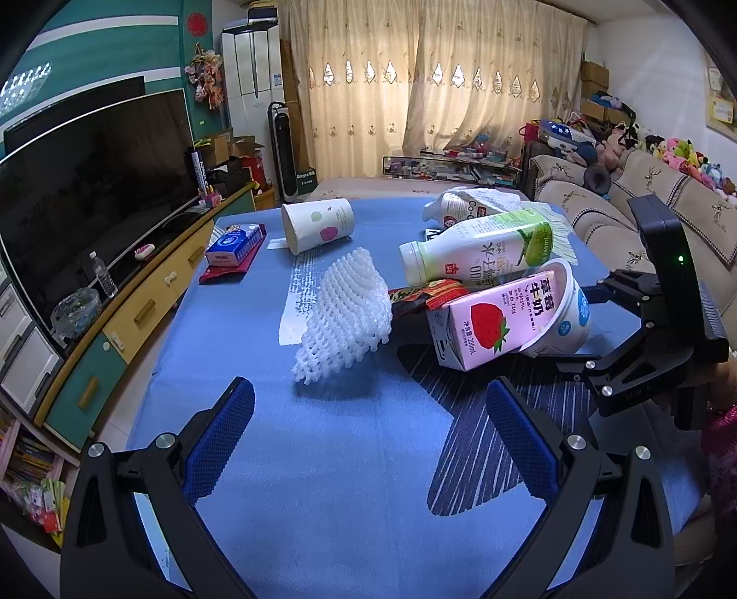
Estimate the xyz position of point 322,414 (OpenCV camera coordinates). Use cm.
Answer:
(-3.3, 8.2, 19.8)

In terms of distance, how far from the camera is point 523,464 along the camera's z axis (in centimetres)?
7.1

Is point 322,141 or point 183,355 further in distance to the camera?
point 322,141

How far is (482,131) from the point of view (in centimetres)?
220.5

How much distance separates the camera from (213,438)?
0.074 meters

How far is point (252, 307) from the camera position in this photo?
0.941 feet

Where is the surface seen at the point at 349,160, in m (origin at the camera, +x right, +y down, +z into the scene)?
(-0.173, -1.440, 2.576)

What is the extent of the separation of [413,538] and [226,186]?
2.059m

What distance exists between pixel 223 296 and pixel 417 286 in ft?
0.726

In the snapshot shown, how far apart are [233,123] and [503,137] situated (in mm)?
2505

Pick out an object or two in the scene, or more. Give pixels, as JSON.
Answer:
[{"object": "foam fruit net", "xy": [346, 314]}]

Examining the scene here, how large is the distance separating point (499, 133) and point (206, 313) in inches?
115.15

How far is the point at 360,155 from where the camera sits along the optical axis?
2.535 m

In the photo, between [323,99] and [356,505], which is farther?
[323,99]

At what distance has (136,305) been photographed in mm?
1037

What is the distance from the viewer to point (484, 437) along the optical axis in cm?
17.4

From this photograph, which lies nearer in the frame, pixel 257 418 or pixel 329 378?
pixel 257 418

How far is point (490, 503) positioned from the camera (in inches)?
5.40
